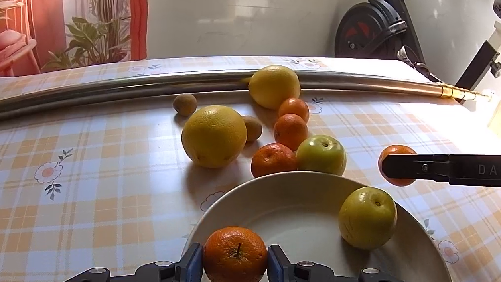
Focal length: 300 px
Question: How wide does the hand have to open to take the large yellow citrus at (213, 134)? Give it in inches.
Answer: 2.1 in

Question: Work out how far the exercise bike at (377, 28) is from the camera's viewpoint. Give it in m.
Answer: 1.093 m

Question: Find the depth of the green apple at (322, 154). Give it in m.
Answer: 0.248 m

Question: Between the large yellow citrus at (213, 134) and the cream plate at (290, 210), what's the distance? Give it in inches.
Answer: 3.5 in

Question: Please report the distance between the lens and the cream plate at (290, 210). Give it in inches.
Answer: 9.4 in

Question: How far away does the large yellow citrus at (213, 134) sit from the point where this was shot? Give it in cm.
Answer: 24.5 cm

